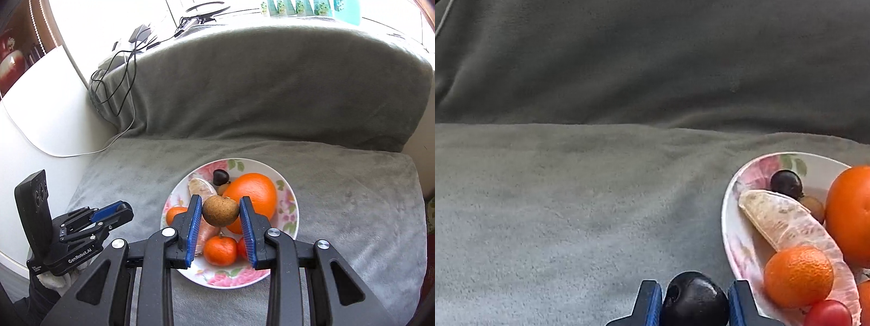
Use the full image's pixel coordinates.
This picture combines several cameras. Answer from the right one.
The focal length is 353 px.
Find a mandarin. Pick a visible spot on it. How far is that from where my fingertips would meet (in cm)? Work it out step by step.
Where the fingertips would meet: at (694, 292), depth ≈ 13.1 cm
Mandarin: at (798, 276), depth ≈ 16.5 cm
Forward = object depth − fingertip depth = 16.5 − 13.1 = 3.4 cm
Right of the fingertips ≈ 5.1 cm
Down from the fingertips ≈ 0.3 cm
Total distance = √(forward² + right² + down²) = √(3.4² + 5.1² + 0.3²) = 6.1 cm
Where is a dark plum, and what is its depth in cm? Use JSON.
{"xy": [694, 313], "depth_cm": 11.5}
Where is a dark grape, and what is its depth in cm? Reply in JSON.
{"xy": [785, 182], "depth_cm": 23.5}
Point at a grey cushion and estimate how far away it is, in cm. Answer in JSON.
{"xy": [444, 255], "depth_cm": 16.4}
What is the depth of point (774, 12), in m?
0.27
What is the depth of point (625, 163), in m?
0.25
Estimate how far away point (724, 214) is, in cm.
20.1
